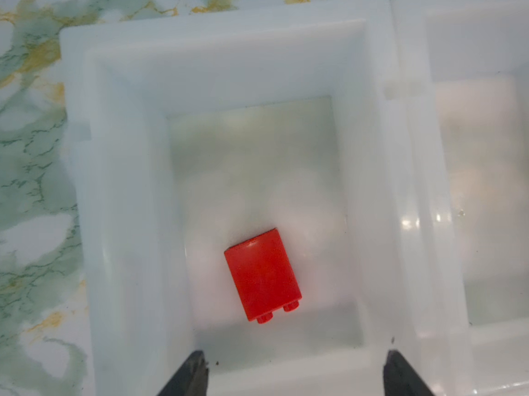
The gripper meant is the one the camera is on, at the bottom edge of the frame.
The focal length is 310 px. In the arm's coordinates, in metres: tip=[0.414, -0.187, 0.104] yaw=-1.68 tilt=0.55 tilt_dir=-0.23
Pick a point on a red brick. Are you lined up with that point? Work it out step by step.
Red brick: pixel (263, 275)
Going straight down, the gripper lands at: (280, 302)
Offset right in the picture ≈ -0.009 m
Offset up in the picture ≈ 0.014 m
Picture right, in the arm's axes = (cos(yaw), sin(yaw)) = (cos(-1.68), sin(-1.68)) = (-0.109, -0.994)
Picture up, in the arm's axes = (-sin(yaw), cos(yaw)) = (0.994, -0.109)
Move = offset right × picture right + offset up × picture up = -0.009 × (-0.109, -0.994) + 0.014 × (0.994, -0.109) = (0.015, 0.007) m
Goal = tip + move = (0.414, -0.187) + (0.015, 0.007) = (0.429, -0.180) m
Length of the move = √(0.015² + 0.007²) = 0.017 m
Lined up (within 0.02 m)? 0.017 < 0.02, so yes
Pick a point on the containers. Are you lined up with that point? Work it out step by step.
Containers: pixel (128, 201)
Going straight down, the gripper lands at: (280, 302)
Offset right in the picture ≈ -0.062 m
Offset up in the picture ≈ 0.050 m
Picture right, in the arm's axes = (cos(yaw), sin(yaw)) = (cos(-1.68), sin(-1.68)) = (-0.109, -0.994)
Picture up, in the arm's axes = (-sin(yaw), cos(yaw)) = (0.994, -0.109)
Move = offset right × picture right + offset up × picture up = -0.062 × (-0.109, -0.994) + 0.050 × (0.994, -0.109) = (0.056, 0.056) m
Goal = tip + move = (0.414, -0.187) + (0.056, 0.056) = (0.470, -0.131) m
Length of the move = √(0.056² + 0.056²) = 0.079 m
Lined up (within 0.02 m)? 0.079 ≥ 0.02, so no
